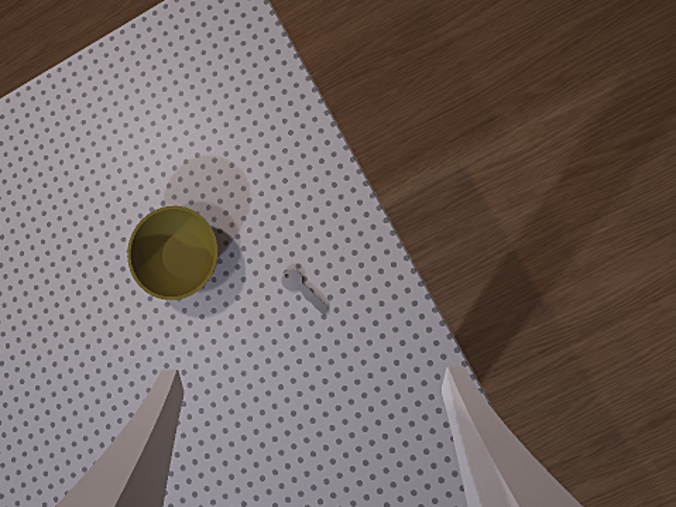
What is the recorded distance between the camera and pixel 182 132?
0.417m

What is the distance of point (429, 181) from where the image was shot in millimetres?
1102

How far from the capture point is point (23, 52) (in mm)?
1172

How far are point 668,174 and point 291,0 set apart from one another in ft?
3.260

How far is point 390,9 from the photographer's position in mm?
1134

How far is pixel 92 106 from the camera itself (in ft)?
1.386

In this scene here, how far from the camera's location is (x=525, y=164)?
43.11 inches

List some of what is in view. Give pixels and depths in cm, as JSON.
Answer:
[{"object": "key", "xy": [301, 287], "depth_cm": 39.9}, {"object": "bowl", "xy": [172, 253], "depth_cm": 40.5}]

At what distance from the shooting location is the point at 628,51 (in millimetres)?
1103

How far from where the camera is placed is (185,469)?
0.396 metres

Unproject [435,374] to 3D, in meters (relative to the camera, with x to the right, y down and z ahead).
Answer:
(0.082, 0.104, 0.393)

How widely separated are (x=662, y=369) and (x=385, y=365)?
951mm

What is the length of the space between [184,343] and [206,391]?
4.9 cm

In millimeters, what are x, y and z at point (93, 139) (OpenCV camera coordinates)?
(-244, -114, 420)
